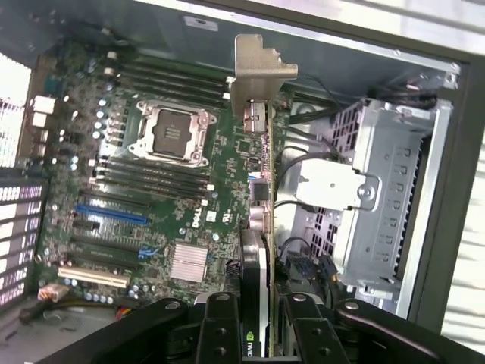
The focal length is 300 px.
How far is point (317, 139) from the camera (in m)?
0.40
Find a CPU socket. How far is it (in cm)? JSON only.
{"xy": [172, 133], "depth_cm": 37.9}
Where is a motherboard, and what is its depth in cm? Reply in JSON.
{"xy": [152, 163], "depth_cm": 37.9}
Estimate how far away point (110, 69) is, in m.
0.36
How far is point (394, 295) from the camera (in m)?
0.27
